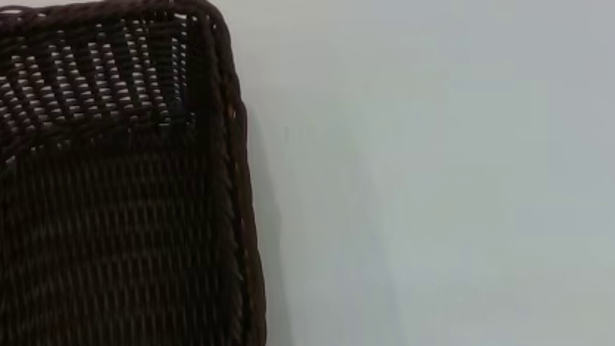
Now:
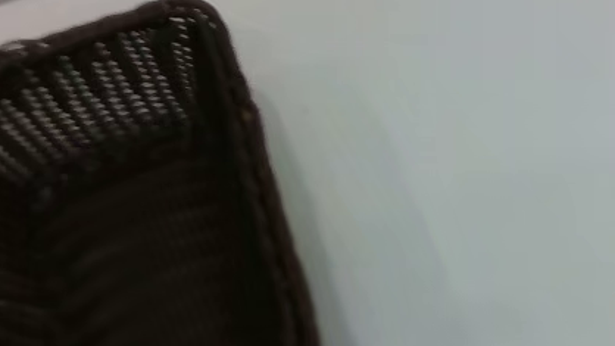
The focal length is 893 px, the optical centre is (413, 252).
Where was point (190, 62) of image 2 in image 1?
[184, 59]
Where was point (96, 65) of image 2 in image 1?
[90, 45]
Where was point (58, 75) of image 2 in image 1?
[49, 47]
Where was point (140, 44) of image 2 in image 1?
[138, 33]
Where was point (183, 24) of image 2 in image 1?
[185, 21]
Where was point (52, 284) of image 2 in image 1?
out of view
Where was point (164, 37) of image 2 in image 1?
[163, 31]
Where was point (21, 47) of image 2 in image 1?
[18, 13]
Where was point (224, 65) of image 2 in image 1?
[216, 64]
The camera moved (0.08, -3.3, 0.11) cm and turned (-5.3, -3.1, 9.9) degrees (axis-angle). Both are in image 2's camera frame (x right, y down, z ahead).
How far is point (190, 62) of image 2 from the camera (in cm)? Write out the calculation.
Same point in image 1: (184, 59)
Lens distortion: small
With the camera's turn undone = (184, 59) rotated by (5.3, 3.1, -9.9) degrees = (193, 13)
Parallax in y = 13 - 62 = -49 px
Pixels from centre = 13 - 252 = -239 px
Depth = (focal length × move down - pixels from centre × move ahead) / parallax = (893 × (-3.3) - (-239) × 0.11) / (-49) = (-2946.9 - (-26.29)) / (-49) = -2920.61 / (-49) = 59.6 cm
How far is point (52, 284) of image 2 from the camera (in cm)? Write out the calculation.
Same point in image 1: out of view, so can't triangulate
Estimated depth ≈ 57.1 cm
